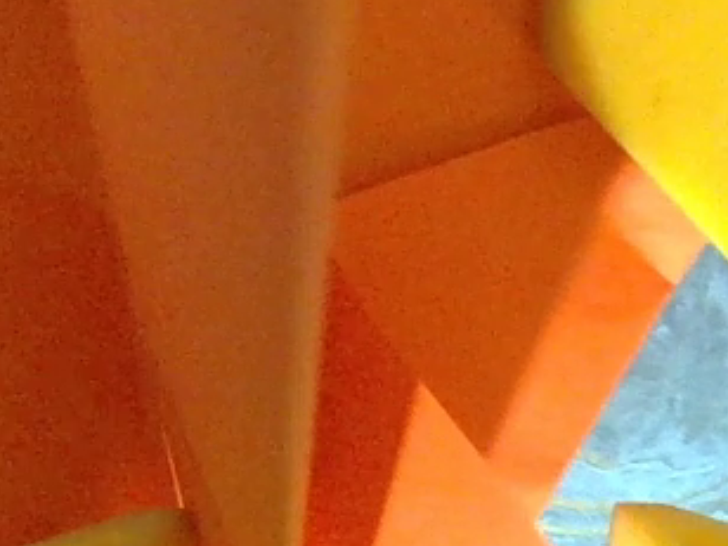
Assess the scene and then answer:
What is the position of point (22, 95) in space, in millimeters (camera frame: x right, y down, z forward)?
(-28, -15, 76)

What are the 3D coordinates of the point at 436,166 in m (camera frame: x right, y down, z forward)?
(0.007, -0.011, 0.091)

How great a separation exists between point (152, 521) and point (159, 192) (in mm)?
31

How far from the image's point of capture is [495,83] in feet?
0.30

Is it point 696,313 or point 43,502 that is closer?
point 43,502

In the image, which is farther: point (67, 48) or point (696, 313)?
point (696, 313)

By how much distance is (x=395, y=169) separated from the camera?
0.295ft

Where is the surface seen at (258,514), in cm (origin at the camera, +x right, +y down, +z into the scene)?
(-0.9, 2.1, 8.3)

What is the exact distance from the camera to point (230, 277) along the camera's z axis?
0.266 ft

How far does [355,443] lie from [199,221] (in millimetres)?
27

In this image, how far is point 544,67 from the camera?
9.2 centimetres

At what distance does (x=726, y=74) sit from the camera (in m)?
0.07

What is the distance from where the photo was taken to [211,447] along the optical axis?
0.274 ft

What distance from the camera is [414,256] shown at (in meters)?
0.09

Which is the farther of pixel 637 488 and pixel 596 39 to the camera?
pixel 637 488

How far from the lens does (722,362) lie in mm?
133

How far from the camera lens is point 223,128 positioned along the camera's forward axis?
0.257 ft

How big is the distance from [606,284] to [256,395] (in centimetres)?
3.9

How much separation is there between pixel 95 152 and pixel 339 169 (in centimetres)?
2.2

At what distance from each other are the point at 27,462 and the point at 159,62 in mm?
38

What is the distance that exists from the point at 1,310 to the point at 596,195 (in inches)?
2.25
